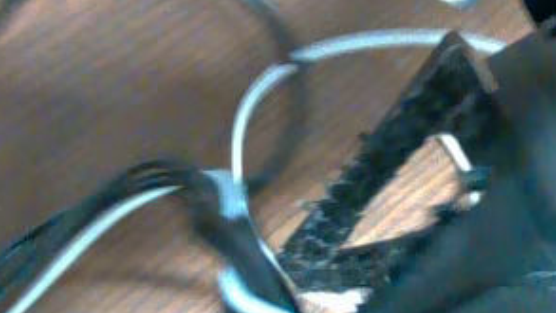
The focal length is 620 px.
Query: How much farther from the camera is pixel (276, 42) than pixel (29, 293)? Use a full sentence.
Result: With pixel (29, 293) set to zero depth, pixel (276, 42) sits at 3.9 cm.
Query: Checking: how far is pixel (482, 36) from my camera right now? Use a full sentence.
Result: The camera's distance to pixel (482, 36) comes out to 26.3 cm.
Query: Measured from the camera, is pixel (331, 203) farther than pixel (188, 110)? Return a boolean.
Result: False
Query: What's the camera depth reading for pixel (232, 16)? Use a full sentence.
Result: Along the camera's viewing axis, pixel (232, 16) is 24.3 cm out.
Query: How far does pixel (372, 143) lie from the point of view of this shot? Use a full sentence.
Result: From the lens, pixel (372, 143) is about 16.2 cm away.
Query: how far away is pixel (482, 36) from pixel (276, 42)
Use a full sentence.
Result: Pixel (482, 36) lies at a distance from pixel (276, 42) of about 9.2 cm.
